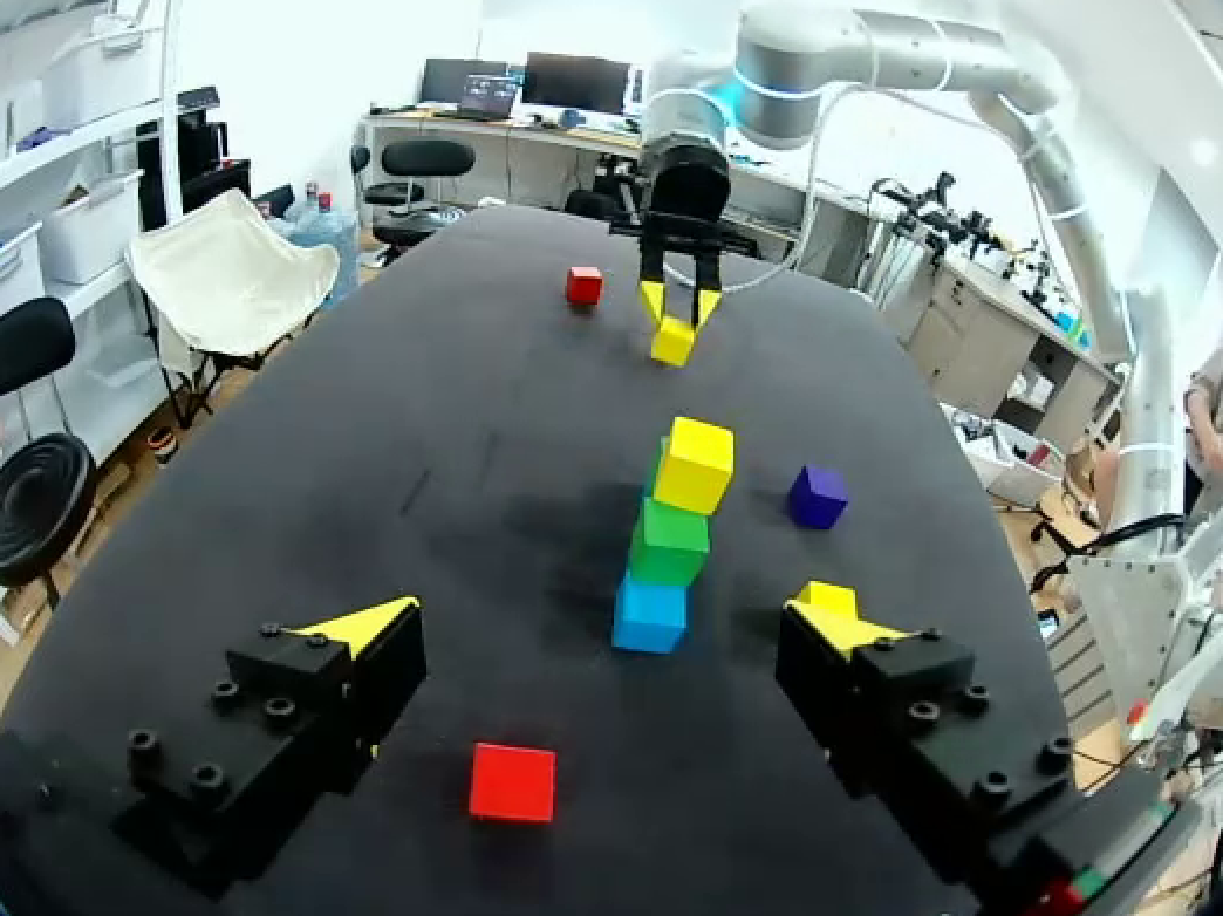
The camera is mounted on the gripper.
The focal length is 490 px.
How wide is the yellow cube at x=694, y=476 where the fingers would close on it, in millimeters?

Somewhere near 31 millimeters.

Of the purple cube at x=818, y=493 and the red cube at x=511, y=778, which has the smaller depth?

Should be the red cube.

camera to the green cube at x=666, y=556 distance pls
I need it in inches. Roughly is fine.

9 inches, roughly.

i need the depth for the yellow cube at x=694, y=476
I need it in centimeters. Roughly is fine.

I'd estimate 22 centimeters.

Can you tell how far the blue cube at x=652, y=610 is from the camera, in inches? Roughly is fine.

I'd estimate 9 inches.

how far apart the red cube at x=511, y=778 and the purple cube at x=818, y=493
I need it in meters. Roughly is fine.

Best guess: 0.25 meters.

